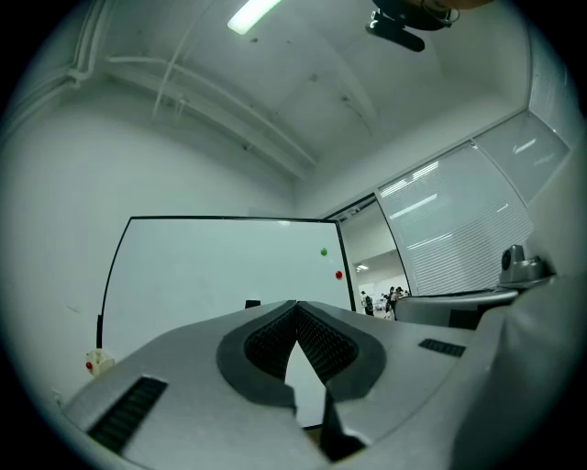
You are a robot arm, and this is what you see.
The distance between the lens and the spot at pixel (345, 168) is 1904 millimeters.
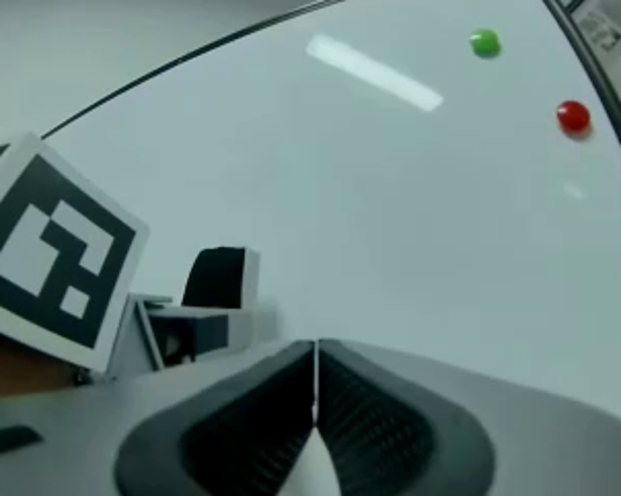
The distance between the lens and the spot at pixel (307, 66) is 331 millimeters.
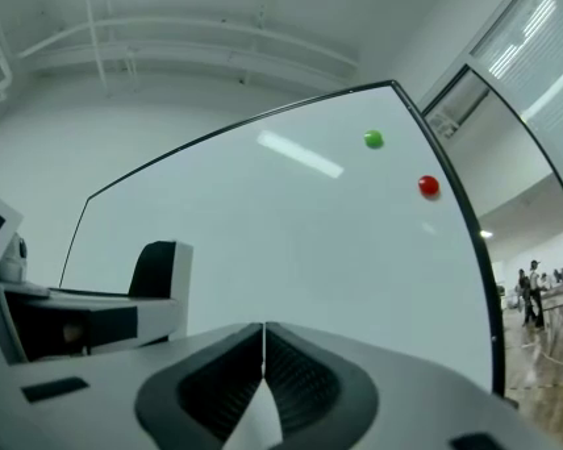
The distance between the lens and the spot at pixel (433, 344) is 173 millimeters.
